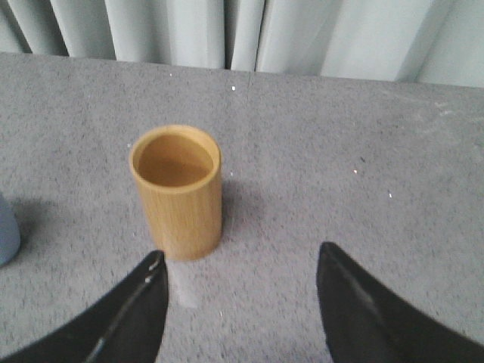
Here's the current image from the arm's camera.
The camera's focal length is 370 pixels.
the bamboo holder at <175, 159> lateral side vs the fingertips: left
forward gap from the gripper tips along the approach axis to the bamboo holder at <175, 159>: 26 cm
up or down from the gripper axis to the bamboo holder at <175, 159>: down
